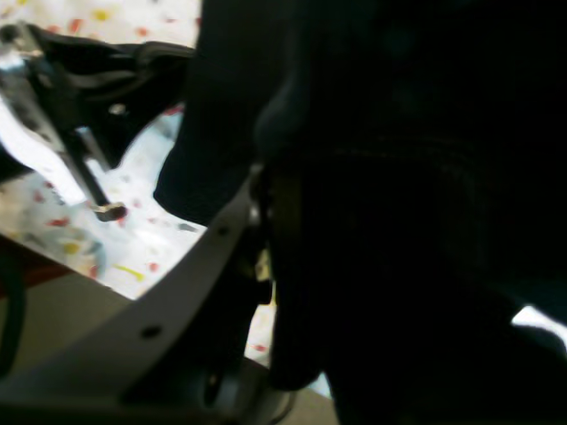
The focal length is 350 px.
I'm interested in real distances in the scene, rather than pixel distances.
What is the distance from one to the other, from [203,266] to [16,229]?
362 mm

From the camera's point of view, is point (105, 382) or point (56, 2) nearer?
point (105, 382)

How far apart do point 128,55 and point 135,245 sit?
151 millimetres

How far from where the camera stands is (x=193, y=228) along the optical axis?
28.3 centimetres

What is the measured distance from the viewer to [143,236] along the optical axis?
0.986 feet

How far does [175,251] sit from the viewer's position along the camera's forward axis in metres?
0.292

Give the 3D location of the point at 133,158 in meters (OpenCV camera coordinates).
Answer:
(-0.118, -0.043, 0.288)

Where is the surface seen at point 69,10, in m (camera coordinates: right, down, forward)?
(-0.163, -0.155, 0.279)

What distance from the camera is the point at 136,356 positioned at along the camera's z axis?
0.053 meters

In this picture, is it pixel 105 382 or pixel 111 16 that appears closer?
pixel 105 382

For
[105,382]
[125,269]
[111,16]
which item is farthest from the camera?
[125,269]

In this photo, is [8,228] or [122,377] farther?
[8,228]

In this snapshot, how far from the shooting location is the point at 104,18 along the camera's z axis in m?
0.270

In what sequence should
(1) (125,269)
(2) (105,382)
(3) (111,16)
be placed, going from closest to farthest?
(2) (105,382) < (3) (111,16) < (1) (125,269)

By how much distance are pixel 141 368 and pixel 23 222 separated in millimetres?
369

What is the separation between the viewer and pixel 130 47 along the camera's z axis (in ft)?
0.760

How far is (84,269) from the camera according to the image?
0.330 m

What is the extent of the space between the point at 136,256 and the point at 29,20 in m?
0.209

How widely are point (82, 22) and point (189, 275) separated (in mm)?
292

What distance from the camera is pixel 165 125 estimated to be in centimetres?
27.2

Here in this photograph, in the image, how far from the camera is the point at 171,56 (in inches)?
9.15

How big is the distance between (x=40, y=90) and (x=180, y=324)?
0.196m

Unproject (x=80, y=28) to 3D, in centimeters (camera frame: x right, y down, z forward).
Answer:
(-15.5, -14.2, 28.0)
